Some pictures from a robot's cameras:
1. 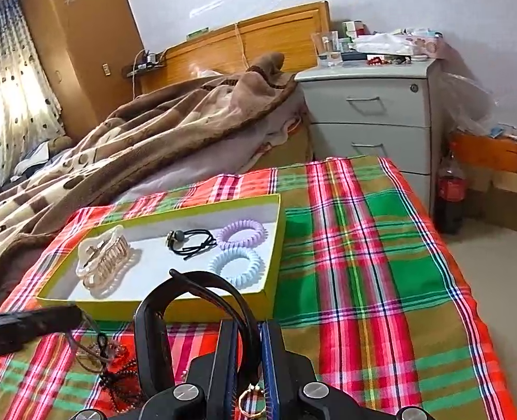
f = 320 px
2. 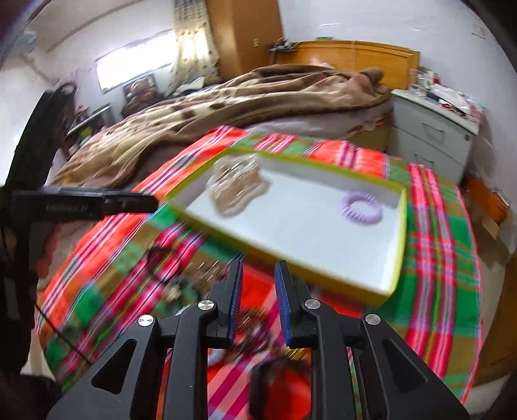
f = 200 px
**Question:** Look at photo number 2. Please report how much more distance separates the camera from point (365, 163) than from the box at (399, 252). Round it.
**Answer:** Around 0.14 metres, I think.

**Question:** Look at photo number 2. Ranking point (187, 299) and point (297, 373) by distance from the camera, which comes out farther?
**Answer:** Point (187, 299).

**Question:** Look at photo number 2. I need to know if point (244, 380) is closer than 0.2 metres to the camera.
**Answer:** Yes

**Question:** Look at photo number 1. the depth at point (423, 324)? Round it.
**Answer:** About 0.20 metres from the camera.

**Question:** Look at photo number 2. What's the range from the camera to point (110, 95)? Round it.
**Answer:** Maybe 1.60 metres.

